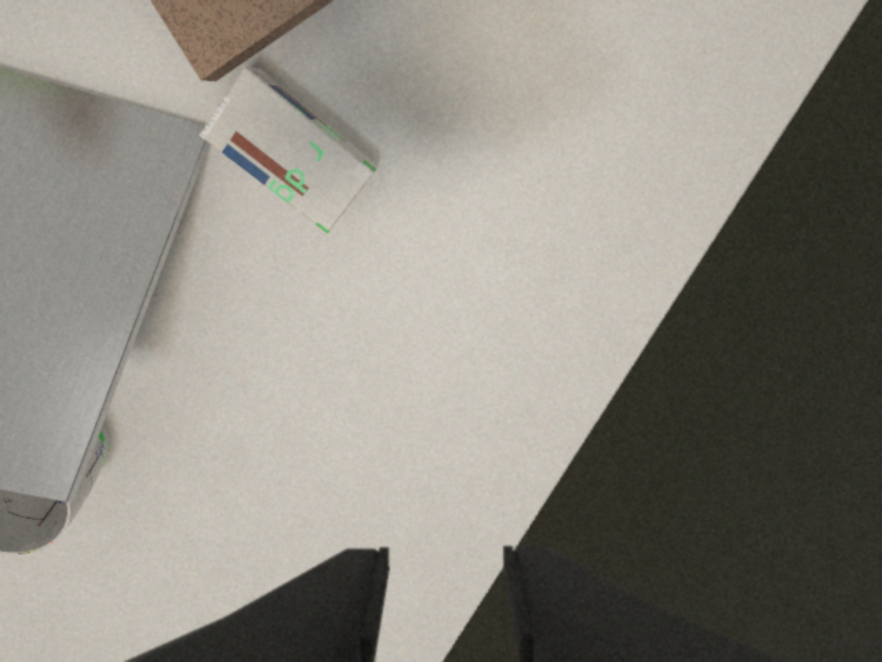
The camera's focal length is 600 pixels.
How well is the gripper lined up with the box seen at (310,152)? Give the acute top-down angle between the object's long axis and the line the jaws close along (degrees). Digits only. 40
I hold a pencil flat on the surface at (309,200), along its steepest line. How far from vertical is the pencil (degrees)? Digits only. 90
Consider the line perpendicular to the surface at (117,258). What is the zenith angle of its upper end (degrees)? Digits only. 39
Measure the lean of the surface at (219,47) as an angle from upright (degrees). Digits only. 80
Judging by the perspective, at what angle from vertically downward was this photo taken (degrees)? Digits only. 21
